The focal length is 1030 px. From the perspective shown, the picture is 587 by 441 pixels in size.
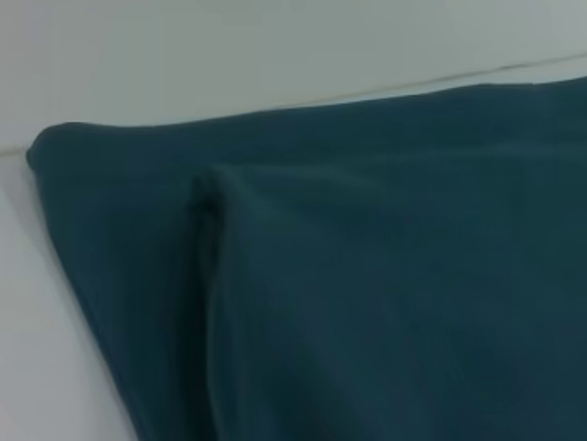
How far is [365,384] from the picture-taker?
0.279 meters

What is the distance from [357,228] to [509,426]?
0.266ft

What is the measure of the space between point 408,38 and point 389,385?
200 millimetres

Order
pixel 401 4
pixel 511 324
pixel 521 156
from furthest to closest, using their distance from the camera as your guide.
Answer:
1. pixel 401 4
2. pixel 521 156
3. pixel 511 324

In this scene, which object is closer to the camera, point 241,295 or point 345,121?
point 241,295

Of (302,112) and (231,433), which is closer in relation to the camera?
(231,433)

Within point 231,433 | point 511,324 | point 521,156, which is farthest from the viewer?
point 521,156

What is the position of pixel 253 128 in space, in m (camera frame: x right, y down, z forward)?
(-0.014, -0.033, 0.367)

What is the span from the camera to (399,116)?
1.272 ft

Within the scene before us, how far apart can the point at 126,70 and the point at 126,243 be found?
0.097 m

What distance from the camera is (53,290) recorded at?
0.293 metres

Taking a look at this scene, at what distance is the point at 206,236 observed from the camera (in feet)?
1.040

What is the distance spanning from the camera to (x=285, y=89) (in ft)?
1.287

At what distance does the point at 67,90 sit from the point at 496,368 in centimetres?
18.0

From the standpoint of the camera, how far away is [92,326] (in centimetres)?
28.3

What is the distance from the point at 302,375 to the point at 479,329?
59mm

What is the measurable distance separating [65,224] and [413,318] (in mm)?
108

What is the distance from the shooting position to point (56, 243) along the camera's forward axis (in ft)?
1.004

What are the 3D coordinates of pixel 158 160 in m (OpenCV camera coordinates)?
(-0.045, -0.020, 0.344)

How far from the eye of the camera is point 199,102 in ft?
1.233

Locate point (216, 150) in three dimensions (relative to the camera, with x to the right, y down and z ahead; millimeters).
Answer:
(-26, -24, 353)

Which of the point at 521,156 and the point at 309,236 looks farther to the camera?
the point at 521,156

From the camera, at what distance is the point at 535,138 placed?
0.388 metres
